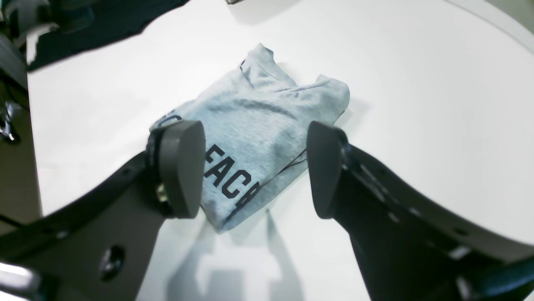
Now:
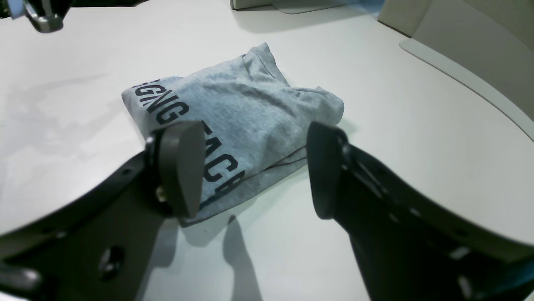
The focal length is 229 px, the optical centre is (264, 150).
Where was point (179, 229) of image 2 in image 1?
[216, 236]
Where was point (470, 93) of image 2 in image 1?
[507, 31]
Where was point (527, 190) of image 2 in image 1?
out of view
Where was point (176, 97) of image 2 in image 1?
hidden
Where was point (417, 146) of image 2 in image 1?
[438, 115]
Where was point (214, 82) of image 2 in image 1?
[218, 102]
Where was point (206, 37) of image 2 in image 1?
[208, 45]
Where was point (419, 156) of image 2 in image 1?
[440, 125]
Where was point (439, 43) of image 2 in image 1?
out of view
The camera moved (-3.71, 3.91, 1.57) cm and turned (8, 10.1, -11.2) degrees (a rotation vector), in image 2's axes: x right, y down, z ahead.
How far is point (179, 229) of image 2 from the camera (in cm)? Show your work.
Same point in image 1: (216, 236)
Lens distortion: small
With the camera's turn undone = (216, 236) rotated by (-8, -10.1, 11.2) degrees = (145, 265)
Shift in y = 265 − 229 = 36 px
Pixels from centre = 265 − 150 = 115 px
Depth = (focal length × move down − pixels from centre × move ahead) ÷ shift = (229 × 3.91 − 115 × 1.57) ÷ 36 = (895.39 − 180.55) ÷ 36 = 714.84 ÷ 36 = 19.9 cm
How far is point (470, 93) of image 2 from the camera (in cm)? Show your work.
Same point in image 1: (507, 31)
Lens distortion: too large to triangulate
Estimated depth ≈ 37.4 cm
